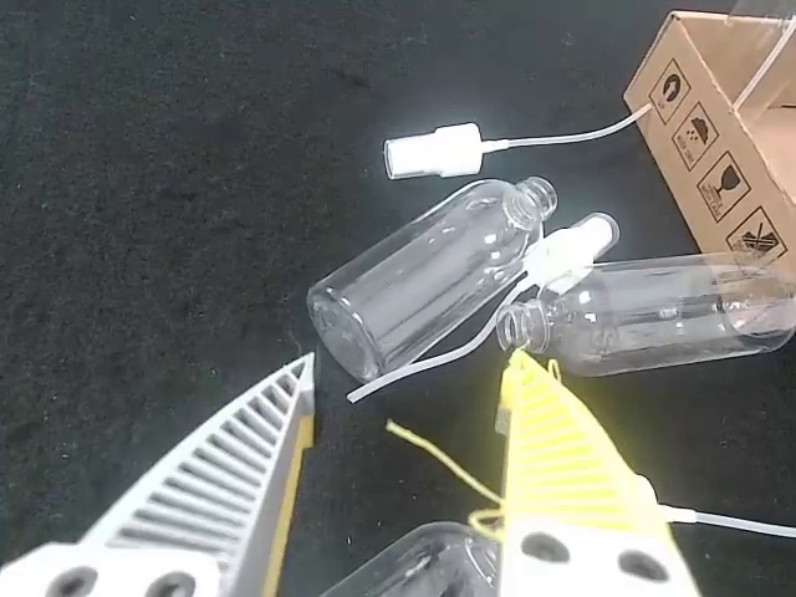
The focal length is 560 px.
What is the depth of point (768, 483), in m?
0.206
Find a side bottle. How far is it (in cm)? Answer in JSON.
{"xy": [659, 312], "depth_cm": 19.8}
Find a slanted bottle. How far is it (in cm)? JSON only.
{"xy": [423, 275], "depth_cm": 19.4}
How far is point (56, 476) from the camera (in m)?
0.177
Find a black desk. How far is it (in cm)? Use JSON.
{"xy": [151, 187], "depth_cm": 24.1}
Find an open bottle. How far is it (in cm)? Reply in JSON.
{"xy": [423, 561], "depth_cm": 17.7}
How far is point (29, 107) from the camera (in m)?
0.256
